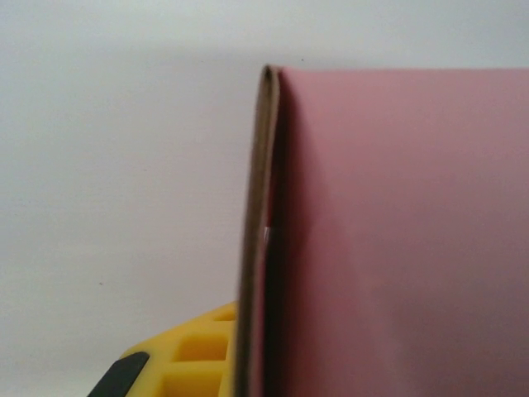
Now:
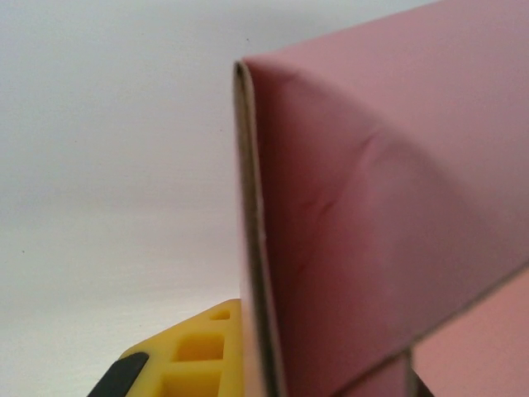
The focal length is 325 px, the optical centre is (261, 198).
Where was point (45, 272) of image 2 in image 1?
[123, 306]
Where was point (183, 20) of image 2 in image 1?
[240, 49]
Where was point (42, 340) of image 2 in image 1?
hidden
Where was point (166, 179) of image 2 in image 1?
[234, 207]
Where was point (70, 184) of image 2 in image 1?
[143, 216]
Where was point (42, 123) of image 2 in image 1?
[115, 156]
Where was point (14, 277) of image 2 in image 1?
[95, 311]
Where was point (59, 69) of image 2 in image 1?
[128, 102]
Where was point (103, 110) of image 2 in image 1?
[171, 140]
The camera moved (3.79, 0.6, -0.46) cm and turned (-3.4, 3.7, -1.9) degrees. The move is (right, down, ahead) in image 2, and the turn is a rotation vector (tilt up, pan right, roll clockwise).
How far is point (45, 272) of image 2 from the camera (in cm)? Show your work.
Match in image 1: (123, 306)
Lens distortion: small
Without the rotation = (123, 306) rotated by (3.4, -3.7, 1.9) degrees = (97, 283)
Parallax in x = 97 - 45 = 52 px
Pixels from centre = 97 - 261 = -164 px
Depth = (focal length × move right - pixels from centre × move ahead) / parallax = (325 × 3.79 - (-164) × (-0.46)) / 52 = (1231.75 - 75.44) / 52 = 1156.31 / 52 = 22.2 cm
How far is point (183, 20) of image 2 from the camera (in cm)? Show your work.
Match in image 1: (240, 49)
Lens distortion: small
Without the rotation = (240, 49) rotated by (3.4, -3.7, 1.9) degrees = (223, 23)
Parallax in x = 223 - 183 = 40 px
Pixels from centre = 223 - 261 = -38 px
Depth = (focal length × move right - pixels from centre × move ahead) / parallax = (325 × 3.79 - (-38) × (-0.46)) / 40 = (1231.75 - 17.48) / 40 = 1214.27 / 40 = 30.4 cm
